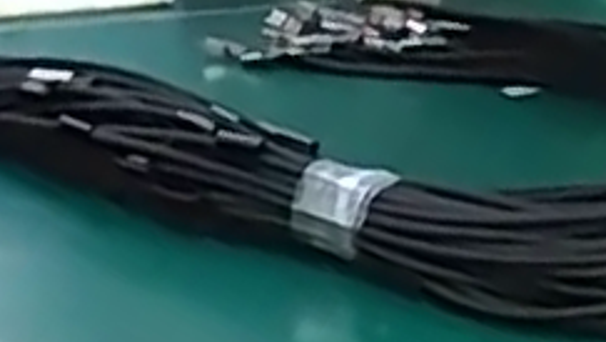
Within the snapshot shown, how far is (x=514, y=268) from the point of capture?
1.606 ft

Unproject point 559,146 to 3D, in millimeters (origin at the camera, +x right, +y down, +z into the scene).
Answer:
(129, -12, 723)

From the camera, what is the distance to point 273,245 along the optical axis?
0.535m

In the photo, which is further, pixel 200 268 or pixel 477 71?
pixel 477 71

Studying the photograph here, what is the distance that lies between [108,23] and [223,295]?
0.336 meters

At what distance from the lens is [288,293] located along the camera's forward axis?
530 millimetres

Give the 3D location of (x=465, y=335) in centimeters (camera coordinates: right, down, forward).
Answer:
(5.5, 5.6, 49.1)

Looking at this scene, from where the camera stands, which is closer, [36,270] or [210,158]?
[210,158]

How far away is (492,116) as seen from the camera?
0.735m

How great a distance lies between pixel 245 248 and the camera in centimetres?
54.1

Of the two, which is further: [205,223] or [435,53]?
[435,53]

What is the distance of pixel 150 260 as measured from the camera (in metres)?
0.569

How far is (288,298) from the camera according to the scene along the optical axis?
0.531 m

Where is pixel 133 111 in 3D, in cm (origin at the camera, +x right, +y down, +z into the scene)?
(-6.7, -2.4, 57.8)

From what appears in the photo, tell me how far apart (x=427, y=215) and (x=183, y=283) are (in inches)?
4.24

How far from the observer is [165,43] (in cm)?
81.1

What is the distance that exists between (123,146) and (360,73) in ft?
0.703

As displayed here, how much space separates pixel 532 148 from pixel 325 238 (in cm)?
23.7

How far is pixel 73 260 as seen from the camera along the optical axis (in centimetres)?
59.2

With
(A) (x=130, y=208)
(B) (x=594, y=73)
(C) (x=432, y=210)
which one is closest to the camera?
(C) (x=432, y=210)

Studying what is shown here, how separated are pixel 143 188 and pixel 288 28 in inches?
9.57

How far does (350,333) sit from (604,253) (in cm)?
9.6

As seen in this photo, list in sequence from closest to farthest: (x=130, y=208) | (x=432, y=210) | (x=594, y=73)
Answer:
(x=432, y=210), (x=130, y=208), (x=594, y=73)
